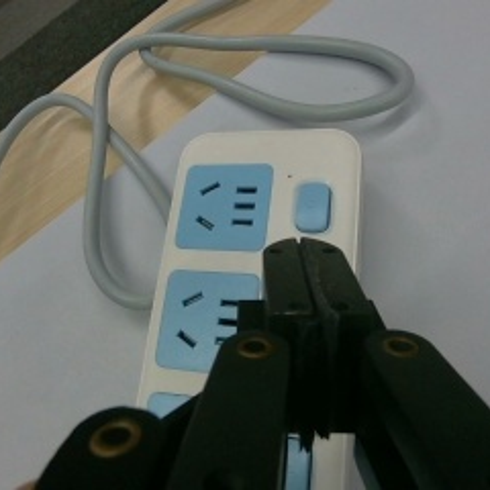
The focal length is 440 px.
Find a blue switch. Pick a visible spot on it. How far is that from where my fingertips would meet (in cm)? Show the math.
Where the fingertips would meet: pixel (303, 270), depth ≈ 11.2 cm
Blue switch: pixel (315, 205), depth ≈ 15.5 cm
Ahead = object depth - fingertip depth = 15.5 - 11.2 = 4.3 cm
Right of the fingertips ≈ 0.8 cm
Down from the fingertips ≈ -2.0 cm
Straight-line distance = √(ahead² + right² + down²) = √(4.3² + 0.8² + (-2.0)²) = 4.8 cm
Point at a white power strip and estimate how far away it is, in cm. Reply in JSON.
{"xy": [239, 205], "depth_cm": 16.5}
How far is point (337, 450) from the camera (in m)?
0.123
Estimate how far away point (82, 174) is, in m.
0.250
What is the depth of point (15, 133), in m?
0.251
